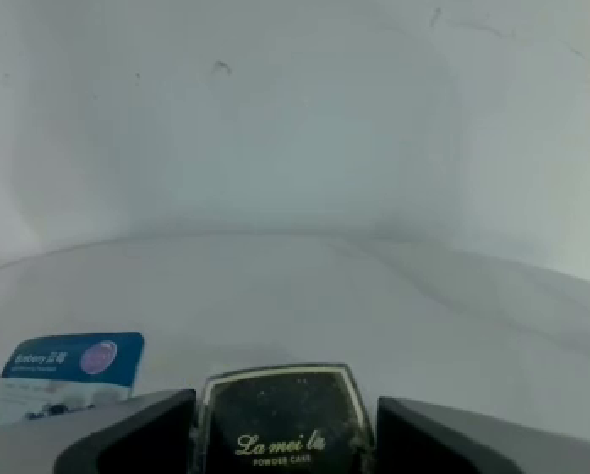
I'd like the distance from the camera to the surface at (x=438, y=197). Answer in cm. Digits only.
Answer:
21.8
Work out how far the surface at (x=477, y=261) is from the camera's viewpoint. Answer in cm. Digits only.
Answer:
17.4
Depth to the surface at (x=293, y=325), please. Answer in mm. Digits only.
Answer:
135
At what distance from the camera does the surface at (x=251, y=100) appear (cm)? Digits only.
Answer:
16.8
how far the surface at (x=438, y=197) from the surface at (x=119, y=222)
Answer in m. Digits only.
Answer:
0.291
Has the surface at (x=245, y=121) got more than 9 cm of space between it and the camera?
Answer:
yes
